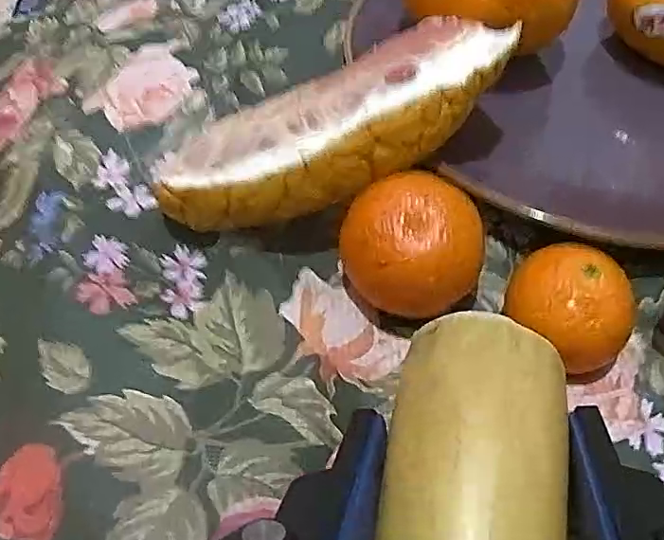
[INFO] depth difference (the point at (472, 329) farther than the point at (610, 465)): 22 millimetres
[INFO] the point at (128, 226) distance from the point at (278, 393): 73 millimetres
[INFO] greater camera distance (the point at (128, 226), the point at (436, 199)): the point at (128, 226)
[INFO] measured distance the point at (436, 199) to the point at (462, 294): 25 millimetres
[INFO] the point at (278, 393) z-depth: 137 millimetres
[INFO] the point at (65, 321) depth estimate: 145 millimetres
